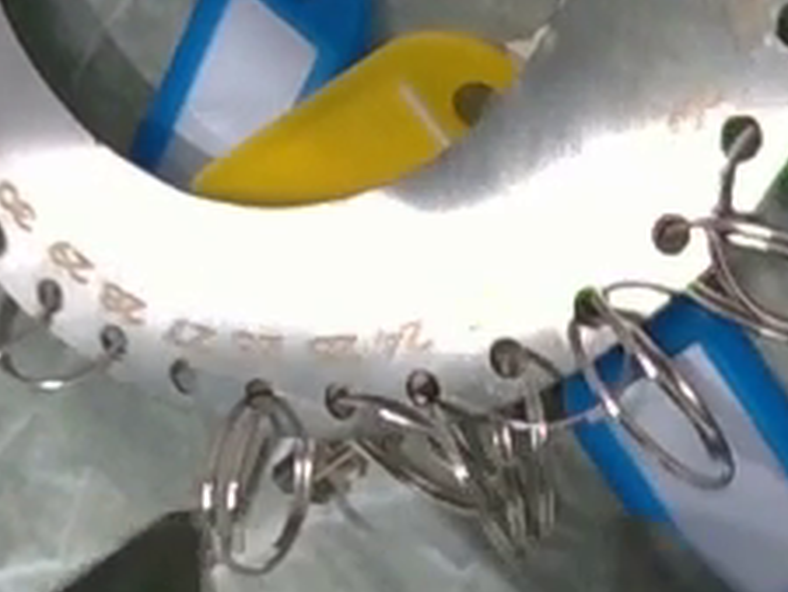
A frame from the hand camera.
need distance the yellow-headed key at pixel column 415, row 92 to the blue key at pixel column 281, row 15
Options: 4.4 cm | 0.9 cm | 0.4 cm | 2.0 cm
2.0 cm
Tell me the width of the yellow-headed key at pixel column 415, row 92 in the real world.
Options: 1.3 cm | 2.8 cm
1.3 cm
